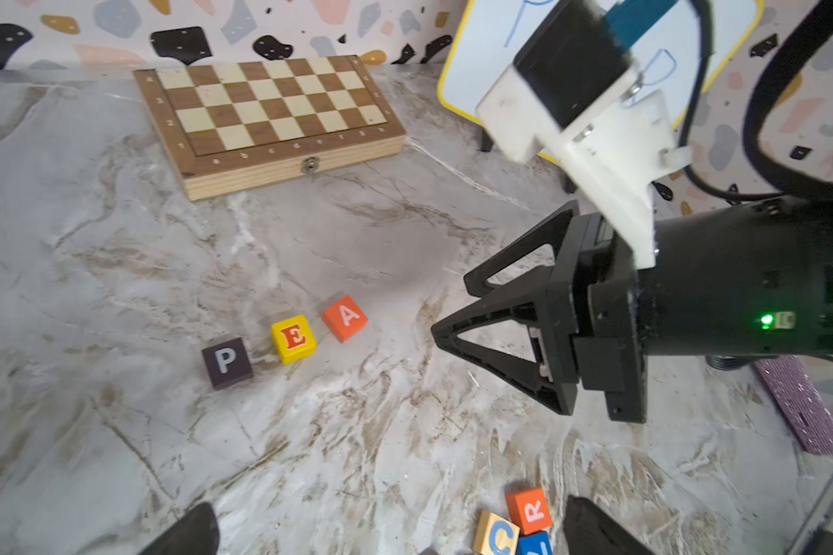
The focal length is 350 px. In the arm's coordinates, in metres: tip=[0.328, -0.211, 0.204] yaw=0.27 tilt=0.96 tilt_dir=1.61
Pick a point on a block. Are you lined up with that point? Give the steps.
Block: pixel (345, 318)
Where the gripper would land if it went straight down: (316, 510)
Offset right in the image ~ 0.010 m
Offset up in the image ~ 0.141 m
Image right, in the arm's axes = (cos(yaw), sin(yaw)) = (cos(0.27), sin(0.27)) = (0.964, 0.267)
Image up, in the arm's axes = (-sin(yaw), cos(yaw)) = (-0.267, 0.964)
Move = offset right * image right + offset up * image up = 0.010 * (0.964, 0.267) + 0.141 * (-0.267, 0.964) = (-0.028, 0.139) m
Goal = tip + move = (0.328, -0.211) + (-0.028, 0.139) = (0.300, -0.072) m
Distance to move = sqrt((-0.028)**2 + 0.139**2) = 0.142 m
Lined up (within 0.02 m)? 0.142 >= 0.02, so no
